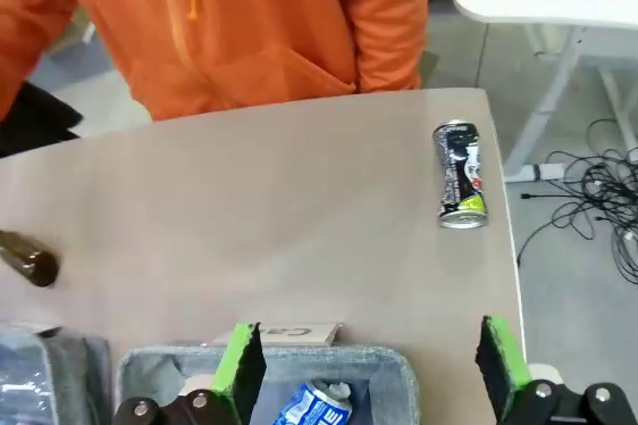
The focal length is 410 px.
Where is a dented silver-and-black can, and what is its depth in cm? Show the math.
Location: (460, 175)
Opposite edges: (457, 120), (464, 228)
Size in the image = √((464 − 457)² + (228 − 120)²) = 108 px
Actual size ≈ 11.6 cm
Distance = focal length × actual size / size in the image = 410 × 11.6 / 108 = 44.0 cm
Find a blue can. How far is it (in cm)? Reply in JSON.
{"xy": [304, 421], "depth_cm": 34.0}
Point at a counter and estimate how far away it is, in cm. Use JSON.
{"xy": [249, 226], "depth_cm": 46.2}
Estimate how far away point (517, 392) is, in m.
0.10
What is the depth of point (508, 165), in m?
1.32
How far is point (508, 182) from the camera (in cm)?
139.2
